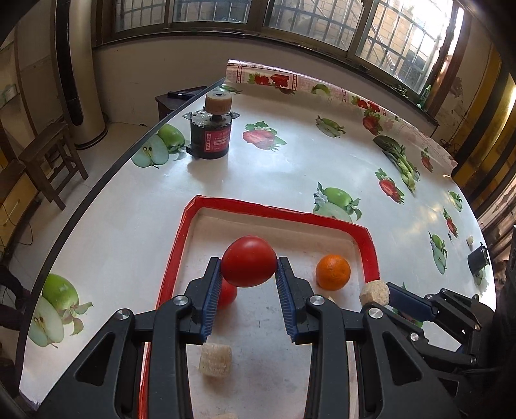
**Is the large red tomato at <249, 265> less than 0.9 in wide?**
no

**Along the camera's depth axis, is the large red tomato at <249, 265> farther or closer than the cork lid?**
closer

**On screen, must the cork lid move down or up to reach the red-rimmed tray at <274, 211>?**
down

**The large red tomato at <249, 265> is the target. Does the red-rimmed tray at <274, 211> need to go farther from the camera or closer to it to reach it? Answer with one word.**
closer

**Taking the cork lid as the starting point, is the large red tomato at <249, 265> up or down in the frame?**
down

